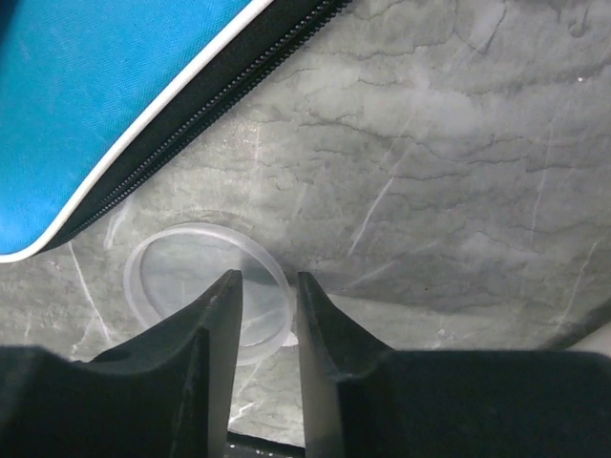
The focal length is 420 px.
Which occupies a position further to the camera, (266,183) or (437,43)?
(266,183)

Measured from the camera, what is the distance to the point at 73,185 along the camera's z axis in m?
0.123

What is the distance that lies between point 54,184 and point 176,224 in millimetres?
41

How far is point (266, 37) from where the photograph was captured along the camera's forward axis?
0.100 meters

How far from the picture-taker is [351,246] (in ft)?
0.468

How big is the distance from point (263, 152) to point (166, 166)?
0.114 feet

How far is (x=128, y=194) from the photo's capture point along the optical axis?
0.133 m

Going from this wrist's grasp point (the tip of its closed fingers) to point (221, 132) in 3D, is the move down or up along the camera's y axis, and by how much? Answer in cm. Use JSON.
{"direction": "up", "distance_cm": 4.8}

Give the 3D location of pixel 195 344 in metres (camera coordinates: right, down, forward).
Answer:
(-0.022, 0.023, 0.080)

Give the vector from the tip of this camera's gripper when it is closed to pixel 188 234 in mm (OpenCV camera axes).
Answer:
(-29, -16, 1)

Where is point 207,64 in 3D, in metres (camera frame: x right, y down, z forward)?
(-0.025, -0.041, 0.102)

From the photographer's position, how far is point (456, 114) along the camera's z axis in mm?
116

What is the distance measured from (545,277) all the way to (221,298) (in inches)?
4.10

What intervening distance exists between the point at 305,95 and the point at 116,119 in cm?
5.3

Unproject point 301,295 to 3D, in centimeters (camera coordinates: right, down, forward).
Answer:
(-0.1, 1.9, 12.0)

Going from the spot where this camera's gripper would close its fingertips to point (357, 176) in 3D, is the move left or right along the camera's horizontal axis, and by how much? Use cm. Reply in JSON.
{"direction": "right", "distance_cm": 3.0}

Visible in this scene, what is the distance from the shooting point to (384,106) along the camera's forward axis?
118 mm

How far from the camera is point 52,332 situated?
19.1 cm

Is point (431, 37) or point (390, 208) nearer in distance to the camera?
point (431, 37)

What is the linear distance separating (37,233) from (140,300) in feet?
0.168

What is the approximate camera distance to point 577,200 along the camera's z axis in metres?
0.124

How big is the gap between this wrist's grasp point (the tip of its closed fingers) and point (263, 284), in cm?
0.9

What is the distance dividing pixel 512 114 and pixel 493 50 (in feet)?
0.060

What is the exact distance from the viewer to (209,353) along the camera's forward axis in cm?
8.7
